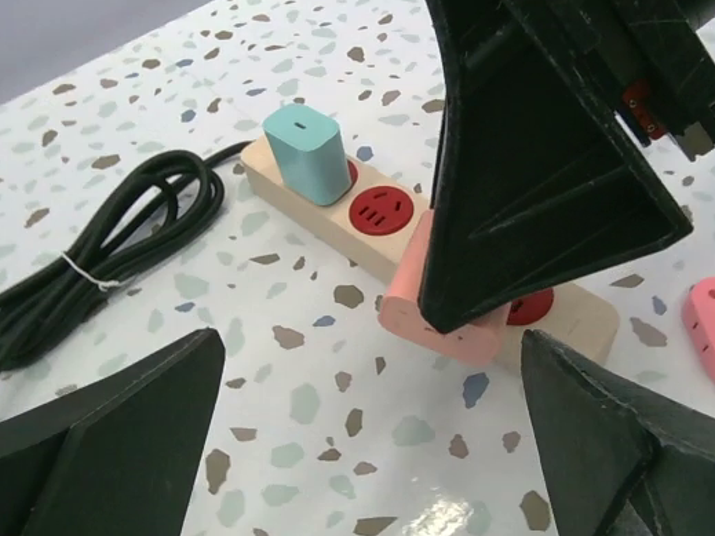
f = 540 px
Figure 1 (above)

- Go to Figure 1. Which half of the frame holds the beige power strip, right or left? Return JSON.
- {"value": "right"}
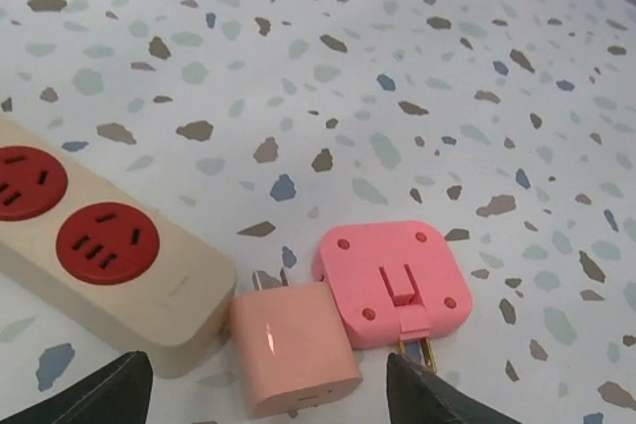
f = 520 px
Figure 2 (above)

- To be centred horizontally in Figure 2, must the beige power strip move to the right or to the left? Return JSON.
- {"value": "right"}
